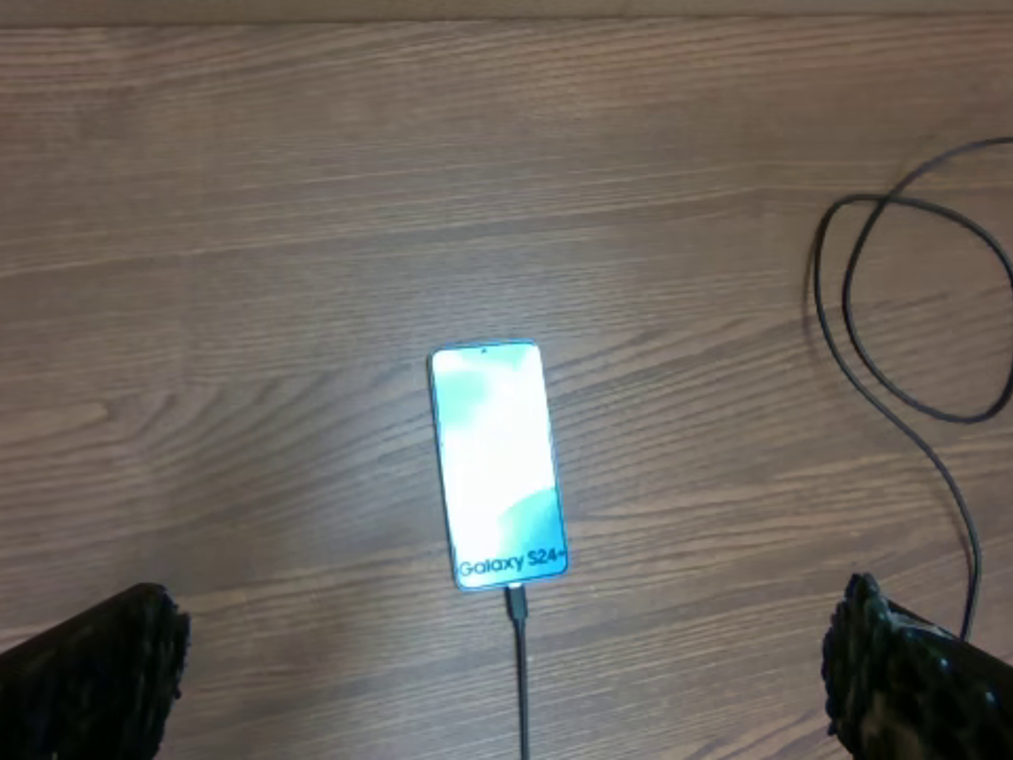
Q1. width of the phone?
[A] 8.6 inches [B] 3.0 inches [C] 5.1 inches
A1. [B]

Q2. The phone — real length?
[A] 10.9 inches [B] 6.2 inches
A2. [B]

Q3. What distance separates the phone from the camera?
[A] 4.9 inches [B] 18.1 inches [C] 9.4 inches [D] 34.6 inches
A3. [B]

